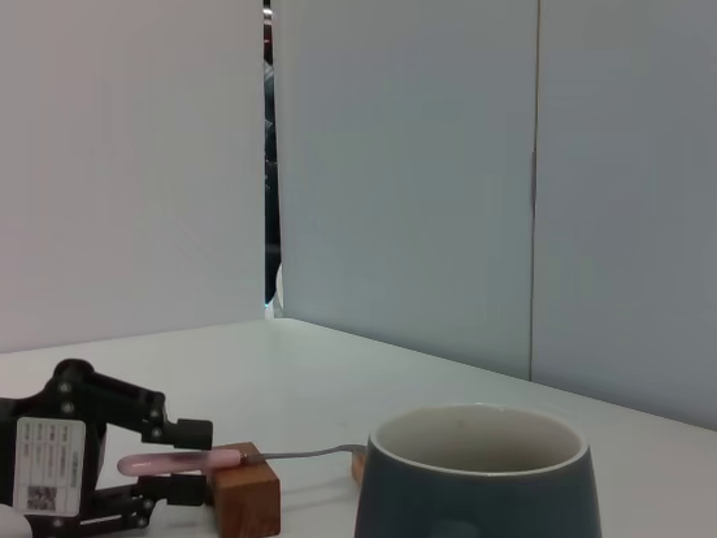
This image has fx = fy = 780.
Along the viewing direction, how far away is the spot at x=144, y=34?
A: 1.818 m B: 0.879 m
Answer: B
Is the spot at x=265, y=121 at a shallower depth than the pink handle located at x=185, y=460?
A: Yes B: No
Answer: B
Report the depth value at the spot at x=547, y=299.
A: 0.689 m B: 1.308 m C: 0.191 m D: 0.363 m
Answer: A
From the camera, how far is the spot at x=708, y=200?
A: 0.565 m B: 1.034 m
Answer: A
From the pink handle located at x=185, y=460, how far is the spot at x=164, y=296?
A: 0.524 m B: 1.075 m
Answer: A
